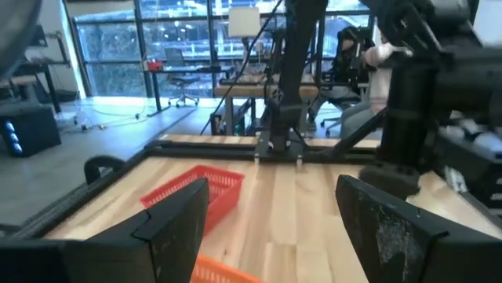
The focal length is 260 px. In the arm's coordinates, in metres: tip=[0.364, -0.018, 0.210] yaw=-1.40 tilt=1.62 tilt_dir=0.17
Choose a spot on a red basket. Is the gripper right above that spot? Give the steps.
Red basket: pixel (225, 180)
Going straight down, the gripper lands: below the image
Offset right in the image ≈ -0.067 m
Offset up in the image ≈ 0.354 m
Image right, in the arm's axes = (cos(yaw), sin(yaw)) = (cos(-1.40), sin(-1.40)) = (0.170, -0.985)
Image up, in the arm's axes = (-sin(yaw), cos(yaw)) = (0.985, 0.170)
Move = offset right · image right + offset up · image up = -0.067 · (0.170, -0.985) + 0.354 · (0.985, 0.170) = (0.337, 0.126) m
New position = tip + move = (0.364, -0.018) + (0.337, 0.126) = (0.701, 0.108) m
Distance to move = √(0.337² + 0.126²) = 0.360 m
Lined up (within 0.02 m)? 0.360 ≥ 0.02, so no
